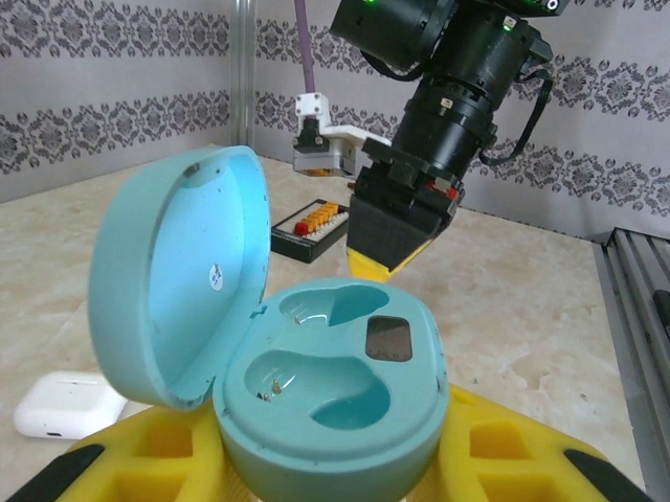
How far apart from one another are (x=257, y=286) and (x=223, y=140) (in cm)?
83.8

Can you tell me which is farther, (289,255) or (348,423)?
(289,255)

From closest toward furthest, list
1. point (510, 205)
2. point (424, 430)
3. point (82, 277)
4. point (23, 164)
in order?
1. point (424, 430)
2. point (82, 277)
3. point (23, 164)
4. point (510, 205)

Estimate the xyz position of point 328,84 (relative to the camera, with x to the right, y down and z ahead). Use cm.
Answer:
(0.0, -32.4, 78.2)

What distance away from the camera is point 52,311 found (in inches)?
13.83

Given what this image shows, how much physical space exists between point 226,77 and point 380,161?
0.68 meters

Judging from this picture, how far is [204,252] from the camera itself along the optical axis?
8.3 centimetres

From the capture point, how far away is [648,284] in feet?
1.66

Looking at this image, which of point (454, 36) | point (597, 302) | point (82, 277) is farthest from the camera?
point (597, 302)

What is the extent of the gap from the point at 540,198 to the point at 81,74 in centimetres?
73.2

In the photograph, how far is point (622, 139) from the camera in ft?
2.01

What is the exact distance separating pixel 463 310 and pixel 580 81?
439 mm

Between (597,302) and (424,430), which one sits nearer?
(424,430)

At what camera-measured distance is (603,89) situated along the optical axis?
600 millimetres

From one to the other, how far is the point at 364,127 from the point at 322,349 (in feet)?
2.49

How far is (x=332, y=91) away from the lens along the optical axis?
2.574 feet

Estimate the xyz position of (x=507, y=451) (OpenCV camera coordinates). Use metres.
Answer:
(0.031, 0.034, 0.070)

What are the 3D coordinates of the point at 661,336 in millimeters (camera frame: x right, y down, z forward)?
(336, 83, 411)

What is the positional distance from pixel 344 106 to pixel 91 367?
64.1cm

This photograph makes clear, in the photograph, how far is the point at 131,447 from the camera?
62 millimetres

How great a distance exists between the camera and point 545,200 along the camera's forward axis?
69.3 centimetres

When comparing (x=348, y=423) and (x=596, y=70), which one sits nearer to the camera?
(x=348, y=423)

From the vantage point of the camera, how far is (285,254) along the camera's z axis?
47.6 cm
